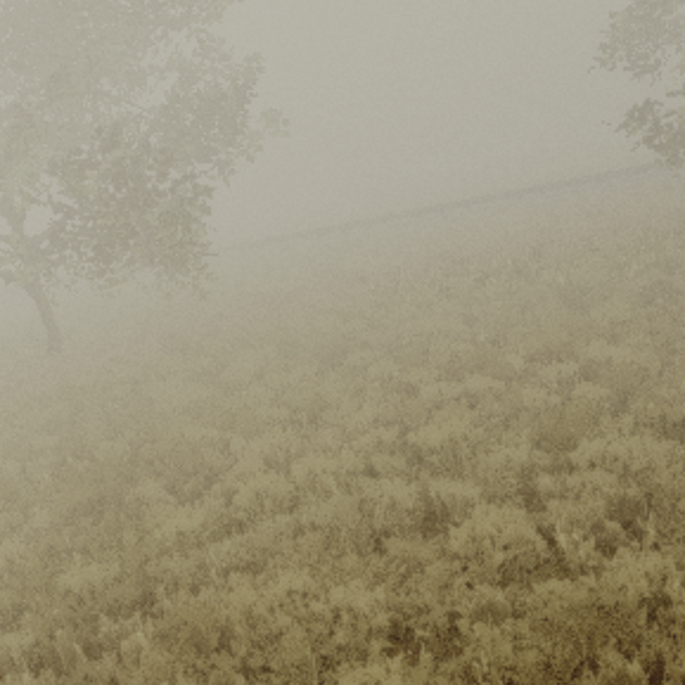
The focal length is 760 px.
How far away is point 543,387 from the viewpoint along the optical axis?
32.7 ft

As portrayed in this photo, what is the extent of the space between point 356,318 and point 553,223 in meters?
11.8

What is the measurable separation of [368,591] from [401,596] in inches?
27.4

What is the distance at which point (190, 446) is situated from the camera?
10501mm

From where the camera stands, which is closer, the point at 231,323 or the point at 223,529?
the point at 223,529

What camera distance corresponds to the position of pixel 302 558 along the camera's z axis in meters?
6.72

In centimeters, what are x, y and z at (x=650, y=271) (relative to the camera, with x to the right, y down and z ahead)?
(570, -127, 1553)

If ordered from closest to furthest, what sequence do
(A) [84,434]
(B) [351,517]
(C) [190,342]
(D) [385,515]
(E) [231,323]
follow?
(B) [351,517], (D) [385,515], (A) [84,434], (C) [190,342], (E) [231,323]

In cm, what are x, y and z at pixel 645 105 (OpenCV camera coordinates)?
(703, -554, 1978)

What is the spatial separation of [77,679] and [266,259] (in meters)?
27.5

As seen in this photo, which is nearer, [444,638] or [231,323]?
[444,638]

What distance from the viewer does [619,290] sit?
14.4 metres

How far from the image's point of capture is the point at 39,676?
5.75 m

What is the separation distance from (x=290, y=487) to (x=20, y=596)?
3.19m

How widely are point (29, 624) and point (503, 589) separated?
437 cm

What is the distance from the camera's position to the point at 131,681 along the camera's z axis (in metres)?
5.69

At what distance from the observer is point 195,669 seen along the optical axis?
5.87 meters

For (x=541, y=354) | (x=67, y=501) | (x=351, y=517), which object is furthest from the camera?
(x=541, y=354)

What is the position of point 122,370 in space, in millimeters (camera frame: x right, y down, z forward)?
(-4848, 644, 16000)

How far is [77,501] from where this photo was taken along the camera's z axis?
28.7 ft

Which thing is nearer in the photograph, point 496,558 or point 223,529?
point 496,558

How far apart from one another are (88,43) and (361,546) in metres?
17.4
